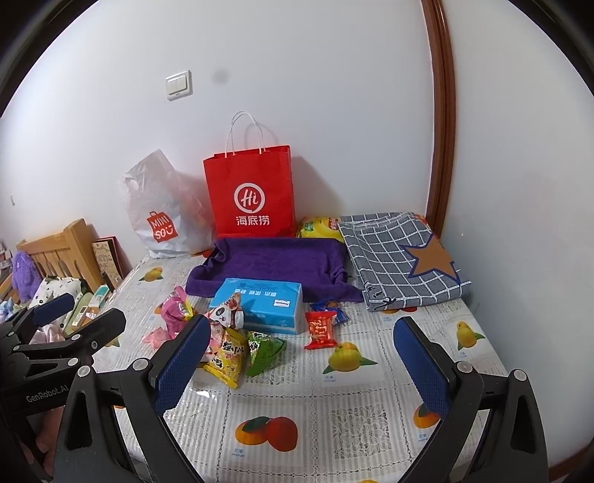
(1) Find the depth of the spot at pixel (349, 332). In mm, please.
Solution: 380 millimetres
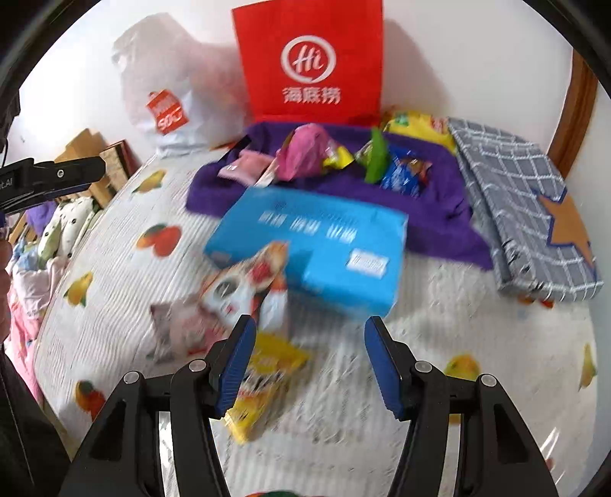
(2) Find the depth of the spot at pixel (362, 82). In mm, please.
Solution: 271 millimetres
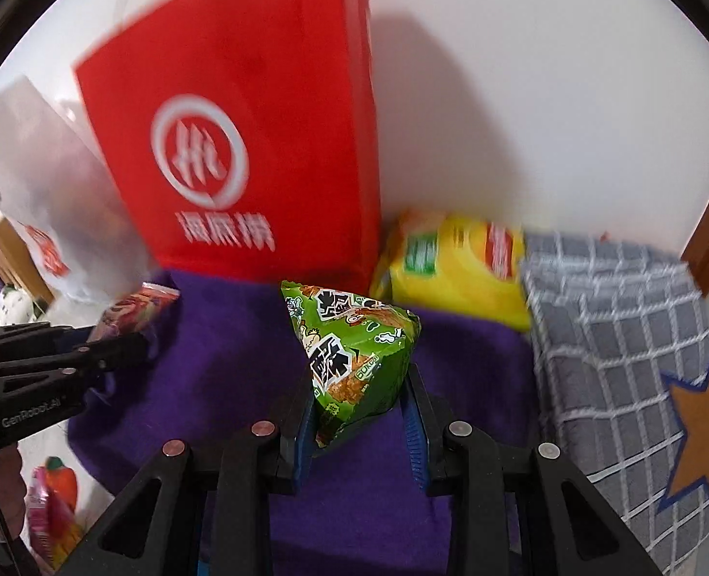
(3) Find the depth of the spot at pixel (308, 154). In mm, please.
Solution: 152 millimetres
